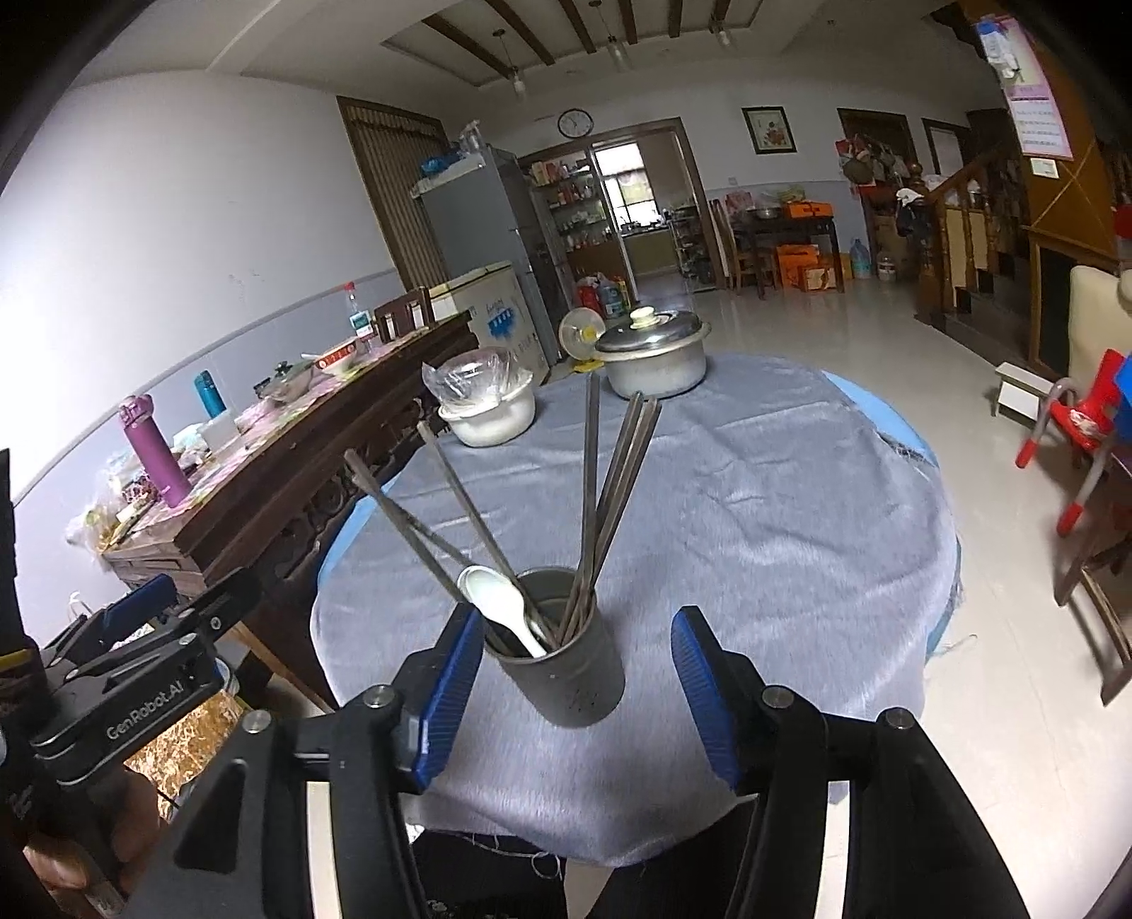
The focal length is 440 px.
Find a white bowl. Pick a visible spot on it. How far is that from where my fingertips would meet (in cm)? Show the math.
Where the fingertips would meet: pixel (577, 618), depth ~ 12.9 cm
White bowl: pixel (497, 425), depth ~ 72.5 cm
Forward = object depth - fingertip depth = 72.5 - 12.9 = 59.6 cm
Right of the fingertips ~ -13.1 cm
Down from the fingertips ~ -16.1 cm
Straight-line distance = sqrt(forward**2 + right**2 + down**2) = sqrt(59.6**2 + (-13.1)**2 + (-16.1)**2) = 63.1 cm
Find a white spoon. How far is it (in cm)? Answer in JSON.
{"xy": [485, 588], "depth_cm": 26.9}
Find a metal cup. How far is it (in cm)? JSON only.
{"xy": [575, 684], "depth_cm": 26.1}
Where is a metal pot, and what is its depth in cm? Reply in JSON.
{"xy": [654, 355], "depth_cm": 64.8}
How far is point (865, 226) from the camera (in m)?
3.271
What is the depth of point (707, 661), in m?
0.092
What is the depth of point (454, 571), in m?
0.495
